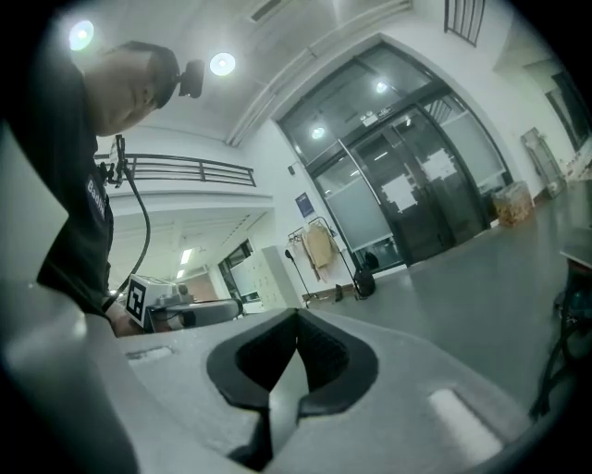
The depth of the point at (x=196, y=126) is 8 feet.
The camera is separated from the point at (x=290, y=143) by 10 feet.
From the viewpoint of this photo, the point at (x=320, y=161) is 9 feet away.
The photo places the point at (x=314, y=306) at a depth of 9 feet.
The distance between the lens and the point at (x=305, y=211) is 9 feet.
